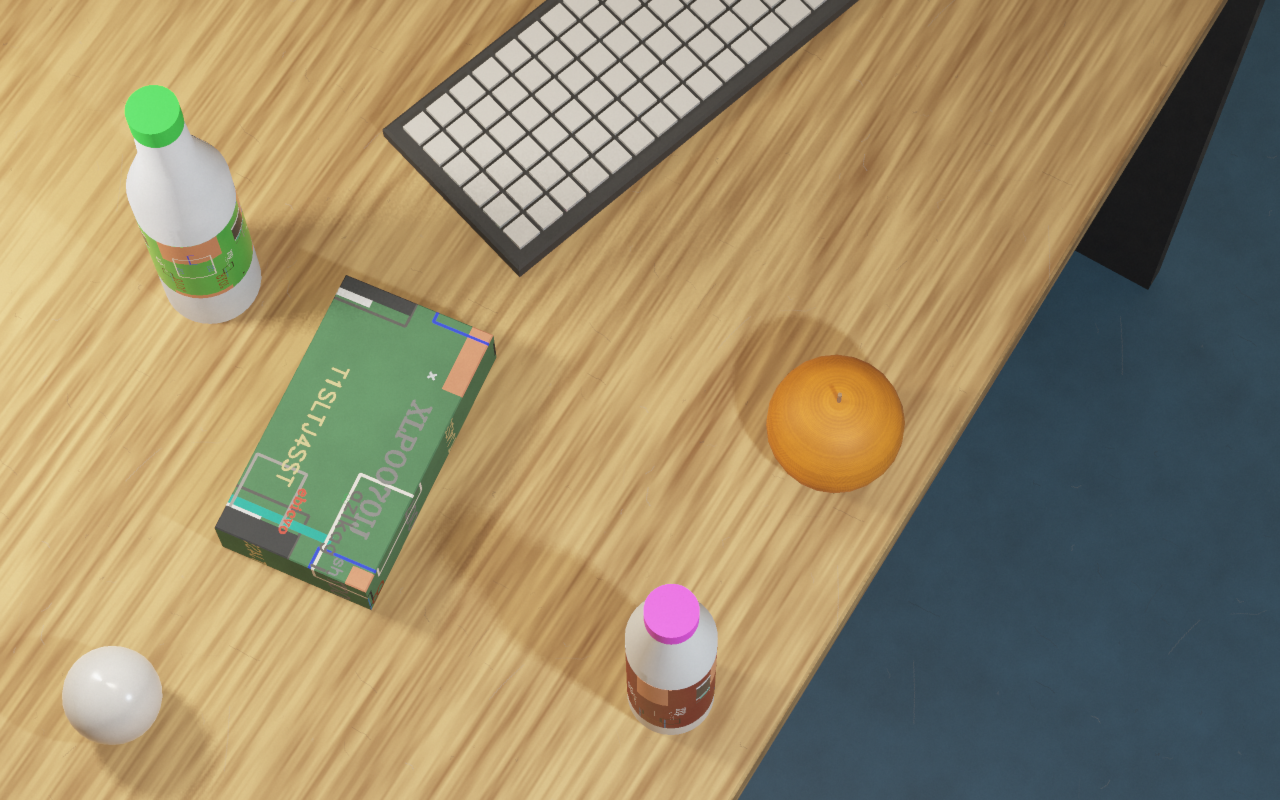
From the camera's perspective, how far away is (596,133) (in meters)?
1.832

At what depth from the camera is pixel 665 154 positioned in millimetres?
1836

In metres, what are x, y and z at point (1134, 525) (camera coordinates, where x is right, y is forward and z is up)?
(0.403, 2.403, -0.102)

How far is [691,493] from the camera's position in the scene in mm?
1764

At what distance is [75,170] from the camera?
184.4cm

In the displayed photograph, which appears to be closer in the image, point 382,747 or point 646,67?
point 382,747

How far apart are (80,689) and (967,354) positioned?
1.855 feet

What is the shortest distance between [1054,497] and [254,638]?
886 millimetres

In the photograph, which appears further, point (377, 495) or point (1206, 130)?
point (1206, 130)

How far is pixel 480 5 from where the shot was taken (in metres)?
1.884

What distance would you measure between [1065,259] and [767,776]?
0.654 meters

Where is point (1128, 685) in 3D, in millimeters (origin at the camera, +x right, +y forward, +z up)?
(391, 2354, -228)

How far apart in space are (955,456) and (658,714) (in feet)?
2.641

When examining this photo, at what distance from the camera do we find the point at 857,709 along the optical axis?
92.47 inches

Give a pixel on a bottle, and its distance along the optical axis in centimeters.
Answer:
(188, 212), 166.8 centimeters

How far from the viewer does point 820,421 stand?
1.702 meters

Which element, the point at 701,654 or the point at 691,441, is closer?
the point at 701,654

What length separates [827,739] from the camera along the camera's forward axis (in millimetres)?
2340
